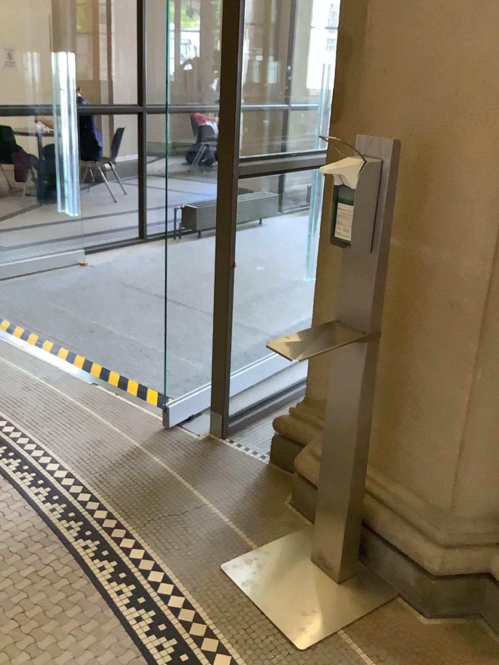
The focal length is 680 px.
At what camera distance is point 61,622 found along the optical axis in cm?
194

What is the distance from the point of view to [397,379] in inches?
81.9

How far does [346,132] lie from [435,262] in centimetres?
61

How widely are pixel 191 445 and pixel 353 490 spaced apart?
0.96 metres

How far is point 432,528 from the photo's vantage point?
2.04 meters

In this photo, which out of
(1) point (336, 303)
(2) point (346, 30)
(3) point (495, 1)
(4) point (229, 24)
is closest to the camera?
(3) point (495, 1)

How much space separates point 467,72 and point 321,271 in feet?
2.34

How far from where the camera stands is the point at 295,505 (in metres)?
2.48

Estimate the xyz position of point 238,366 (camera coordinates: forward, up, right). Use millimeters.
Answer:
(3599, -179, -56)

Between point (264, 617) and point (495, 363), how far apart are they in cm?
97

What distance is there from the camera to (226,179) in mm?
2514

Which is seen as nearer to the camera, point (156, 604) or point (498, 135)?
point (498, 135)

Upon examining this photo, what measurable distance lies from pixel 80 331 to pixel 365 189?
103 inches

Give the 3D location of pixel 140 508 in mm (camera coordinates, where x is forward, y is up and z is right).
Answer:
(2434, -627, -387)

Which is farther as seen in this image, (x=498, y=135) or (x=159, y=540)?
(x=159, y=540)

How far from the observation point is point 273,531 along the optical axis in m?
2.35

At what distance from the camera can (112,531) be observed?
2314mm

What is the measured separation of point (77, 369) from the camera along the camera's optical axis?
3478 mm

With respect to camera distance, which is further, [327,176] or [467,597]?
[467,597]

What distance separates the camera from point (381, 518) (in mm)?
2158

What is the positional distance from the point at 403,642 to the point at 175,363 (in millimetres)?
2017

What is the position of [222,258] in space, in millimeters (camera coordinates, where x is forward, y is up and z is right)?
(2635, 287, -103)

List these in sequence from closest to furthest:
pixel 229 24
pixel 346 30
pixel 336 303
pixel 336 303
pixel 346 30
pixel 229 24
